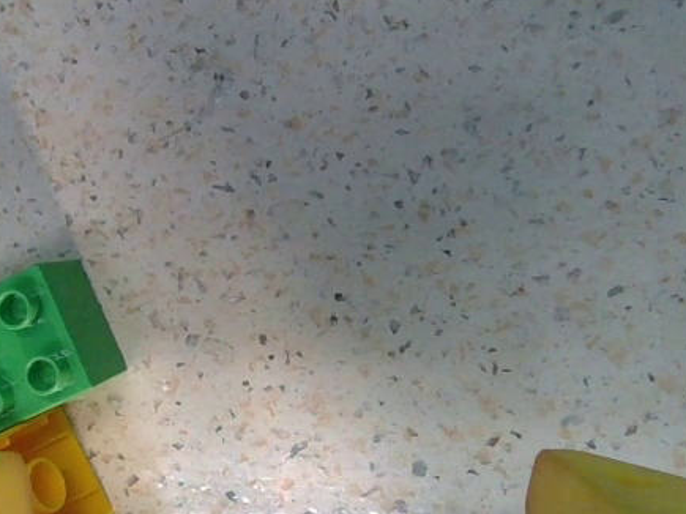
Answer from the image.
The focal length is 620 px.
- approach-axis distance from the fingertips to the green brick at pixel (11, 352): 4.9 centimeters
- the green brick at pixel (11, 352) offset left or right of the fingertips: left: 6.1 centimeters
